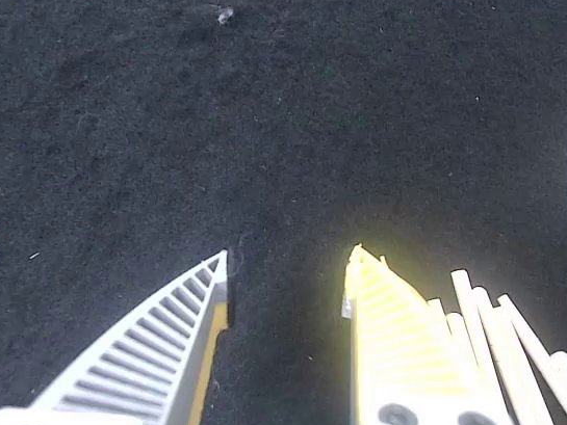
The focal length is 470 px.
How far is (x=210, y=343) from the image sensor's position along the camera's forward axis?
0.340 feet

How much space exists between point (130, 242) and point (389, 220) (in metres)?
0.10

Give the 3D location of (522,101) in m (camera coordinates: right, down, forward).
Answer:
(0.106, -0.050, 0.211)

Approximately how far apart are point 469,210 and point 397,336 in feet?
0.35

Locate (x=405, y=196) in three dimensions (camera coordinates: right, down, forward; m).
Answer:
(0.048, -0.006, 0.187)

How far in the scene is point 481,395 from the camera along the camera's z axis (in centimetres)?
8.1

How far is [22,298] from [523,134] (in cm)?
20.5

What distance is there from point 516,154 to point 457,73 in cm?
4.4

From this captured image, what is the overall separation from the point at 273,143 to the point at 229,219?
0.04 metres

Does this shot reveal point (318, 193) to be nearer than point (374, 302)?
No

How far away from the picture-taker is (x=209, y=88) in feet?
0.62

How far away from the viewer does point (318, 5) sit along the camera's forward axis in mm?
211

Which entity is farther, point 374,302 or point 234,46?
point 234,46

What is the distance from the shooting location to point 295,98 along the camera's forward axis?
0.19 m

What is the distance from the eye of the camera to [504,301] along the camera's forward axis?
178mm

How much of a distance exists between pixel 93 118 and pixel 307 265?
9.8 cm

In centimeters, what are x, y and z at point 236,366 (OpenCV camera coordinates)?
(-1.6, 5.1, 15.8)

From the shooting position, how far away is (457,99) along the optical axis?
0.676ft

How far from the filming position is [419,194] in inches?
7.41

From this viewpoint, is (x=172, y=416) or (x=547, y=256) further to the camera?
(x=547, y=256)

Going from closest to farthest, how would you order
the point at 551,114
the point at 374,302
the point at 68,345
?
the point at 374,302
the point at 68,345
the point at 551,114

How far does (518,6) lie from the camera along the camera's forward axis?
22.9cm

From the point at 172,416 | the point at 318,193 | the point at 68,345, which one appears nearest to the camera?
the point at 172,416
